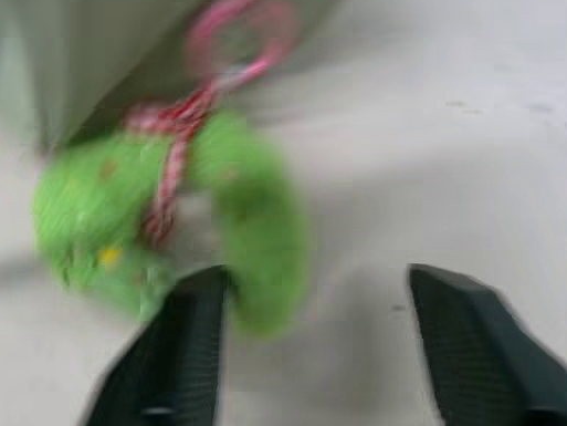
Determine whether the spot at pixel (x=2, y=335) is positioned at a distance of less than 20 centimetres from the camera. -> Yes.
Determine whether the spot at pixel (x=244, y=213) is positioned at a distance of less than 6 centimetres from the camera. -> No.
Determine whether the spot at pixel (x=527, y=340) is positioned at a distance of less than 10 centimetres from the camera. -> Yes.
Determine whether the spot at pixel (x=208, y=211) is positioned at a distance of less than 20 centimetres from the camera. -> Yes.
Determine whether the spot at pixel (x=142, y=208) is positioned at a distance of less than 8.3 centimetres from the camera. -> No.
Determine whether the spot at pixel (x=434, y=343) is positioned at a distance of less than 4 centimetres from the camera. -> No.
